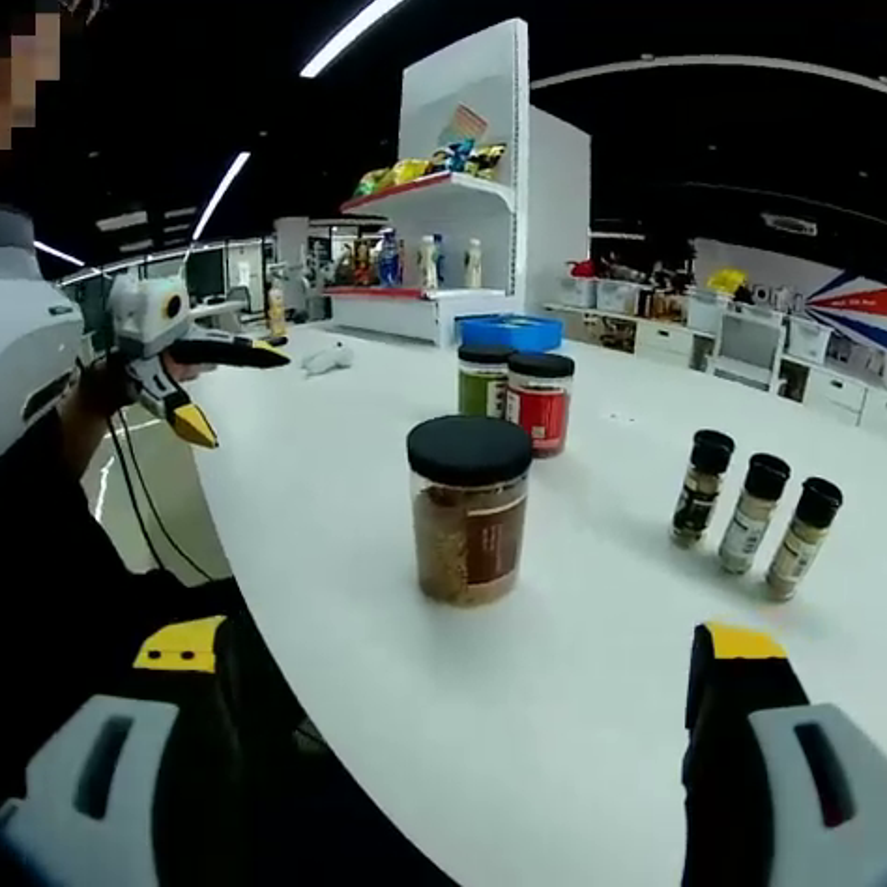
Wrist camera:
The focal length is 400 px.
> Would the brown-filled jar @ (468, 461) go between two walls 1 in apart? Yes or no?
no
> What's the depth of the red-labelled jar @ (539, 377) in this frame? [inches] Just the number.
18.0
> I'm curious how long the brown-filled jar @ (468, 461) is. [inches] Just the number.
5.5
